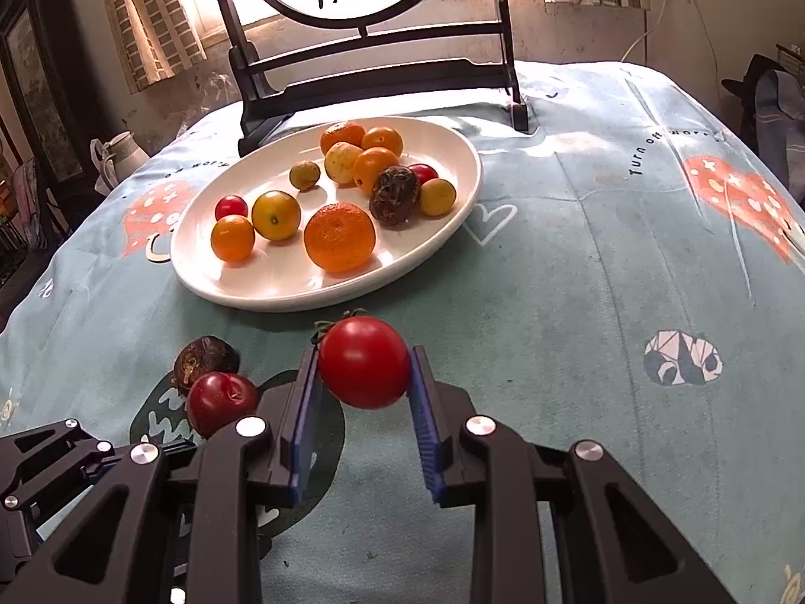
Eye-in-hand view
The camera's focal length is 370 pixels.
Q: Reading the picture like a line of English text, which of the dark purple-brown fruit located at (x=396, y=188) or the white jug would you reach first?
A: the white jug
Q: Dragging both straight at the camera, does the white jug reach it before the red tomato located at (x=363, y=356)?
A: no
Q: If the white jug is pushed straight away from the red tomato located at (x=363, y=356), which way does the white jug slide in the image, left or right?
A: left
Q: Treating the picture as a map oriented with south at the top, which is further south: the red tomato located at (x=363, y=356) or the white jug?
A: the white jug
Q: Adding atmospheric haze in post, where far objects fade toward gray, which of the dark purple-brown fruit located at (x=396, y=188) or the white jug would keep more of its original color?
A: the dark purple-brown fruit
